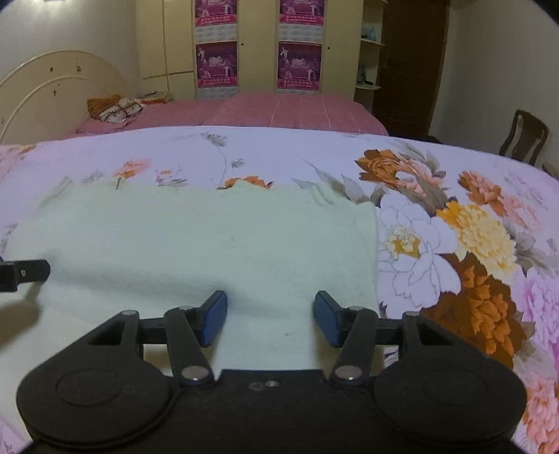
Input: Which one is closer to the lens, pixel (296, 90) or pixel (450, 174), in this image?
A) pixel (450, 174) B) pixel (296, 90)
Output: A
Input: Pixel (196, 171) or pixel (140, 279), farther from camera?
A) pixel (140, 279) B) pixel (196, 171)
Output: B
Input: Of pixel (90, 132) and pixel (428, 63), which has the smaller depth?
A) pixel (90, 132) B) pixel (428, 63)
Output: A
